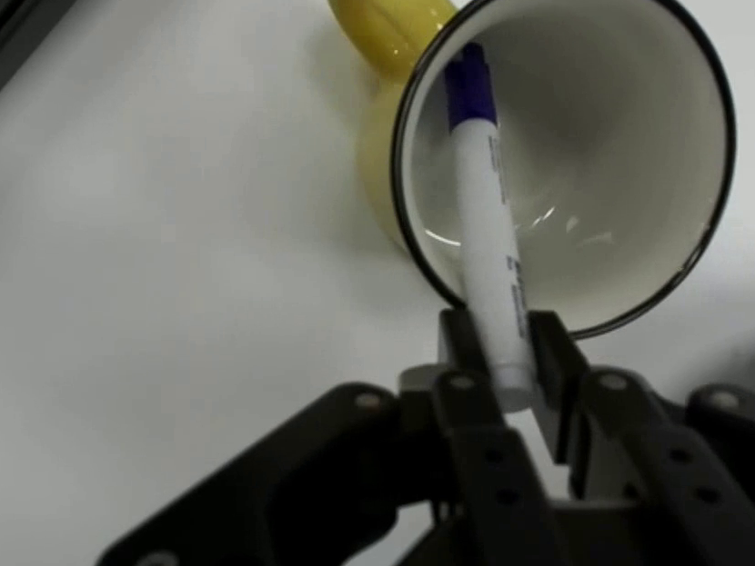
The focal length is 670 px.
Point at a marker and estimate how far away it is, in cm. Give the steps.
Position in the image: (488, 229)
Opposite edges: (461, 233), (513, 226)
Apparent size = sqrt((513 - 461)**2 + (233 - 226)**2) = 52 px
Physical size ~ 1.3 cm
Distance = focal length * physical size / apparent size = 670 * 1.3 / 52 = 16.8 cm
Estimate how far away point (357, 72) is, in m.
0.244
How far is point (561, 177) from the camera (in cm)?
24.7
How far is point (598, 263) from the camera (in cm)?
21.5
